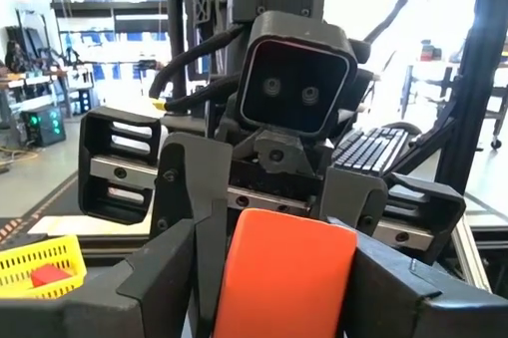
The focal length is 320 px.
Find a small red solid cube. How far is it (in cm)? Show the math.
Pixel: (47, 274)
Endpoints: (31, 279), (60, 270)
Apparent size = √((60 - 31)² + (279 - 270)²) = 30 px
Real size ≈ 4.1 cm
Distance = focal length · real size / apparent size = 320 · 4.1 / 30 = 43.7 cm
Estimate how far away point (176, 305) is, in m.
0.08
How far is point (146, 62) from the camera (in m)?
4.99
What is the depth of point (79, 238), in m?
0.58
